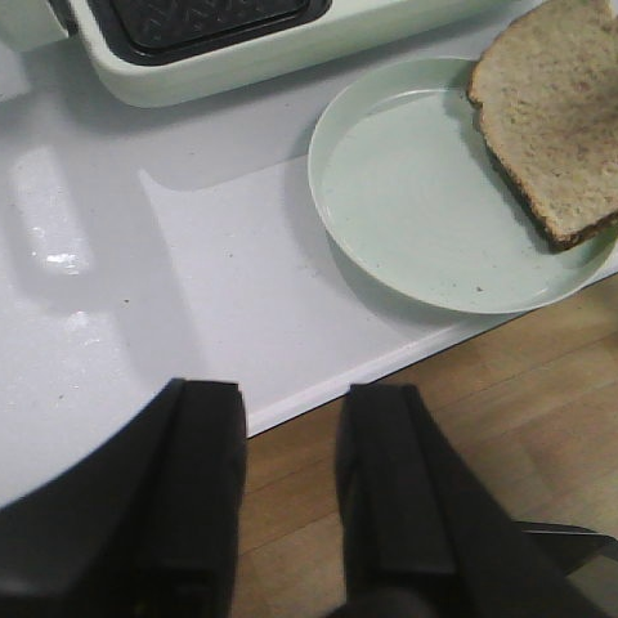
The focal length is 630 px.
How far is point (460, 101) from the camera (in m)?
0.412
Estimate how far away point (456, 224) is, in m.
0.368
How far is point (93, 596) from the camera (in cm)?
6.2
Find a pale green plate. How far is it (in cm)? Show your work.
Location: (411, 196)
Edges: (347, 89), (541, 304)
Size in the image = √((541 - 347)² + (304 - 89)²) = 290 px
Physical size ≈ 17.3 cm
Depth = focal length · physical size / size in the image = 630 · 17.3 / 290 = 37.6 cm
